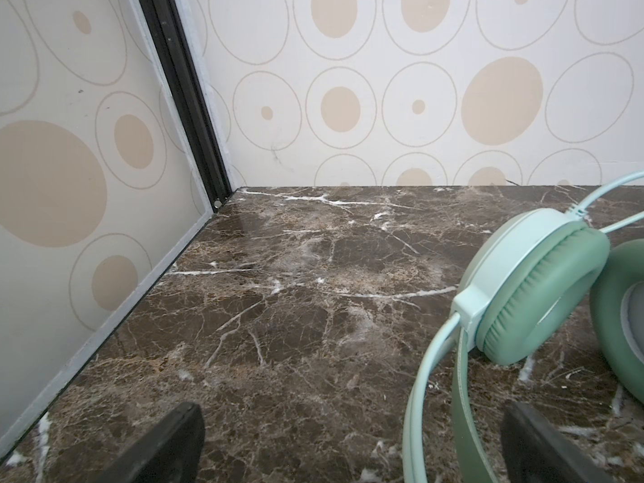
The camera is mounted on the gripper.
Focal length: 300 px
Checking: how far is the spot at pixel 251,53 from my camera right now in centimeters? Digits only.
43.0

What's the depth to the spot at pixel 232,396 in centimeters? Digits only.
22.0

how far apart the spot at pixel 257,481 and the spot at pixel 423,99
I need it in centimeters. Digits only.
43.4

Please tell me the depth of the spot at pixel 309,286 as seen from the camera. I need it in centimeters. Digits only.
29.8

